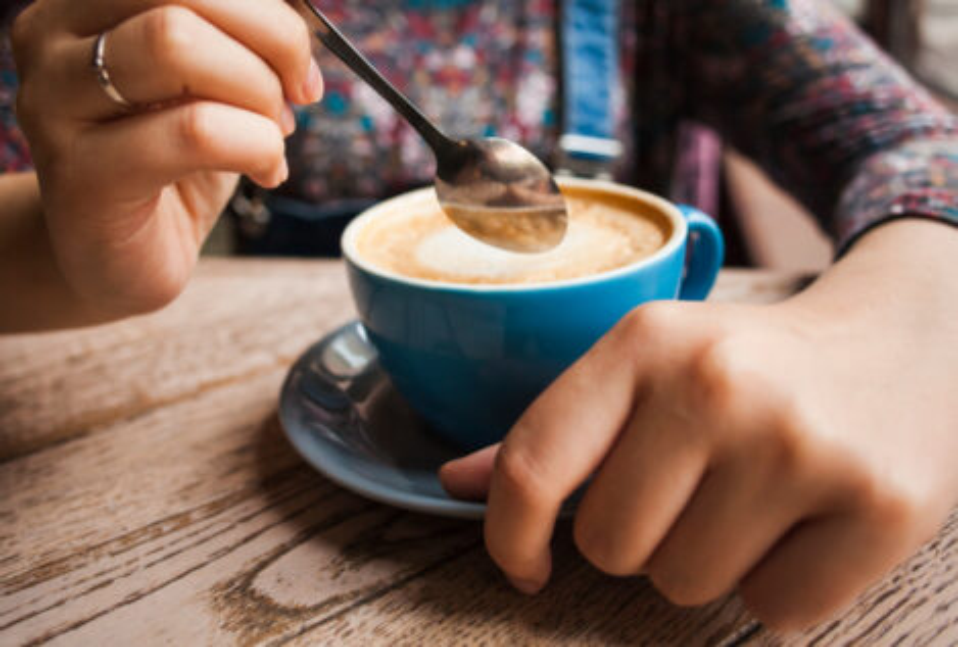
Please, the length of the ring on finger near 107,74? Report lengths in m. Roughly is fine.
0.02
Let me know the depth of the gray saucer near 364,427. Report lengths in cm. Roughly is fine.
35
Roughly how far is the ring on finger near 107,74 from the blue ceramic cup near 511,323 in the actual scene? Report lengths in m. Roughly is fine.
0.13
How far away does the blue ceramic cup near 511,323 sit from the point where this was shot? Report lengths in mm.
307
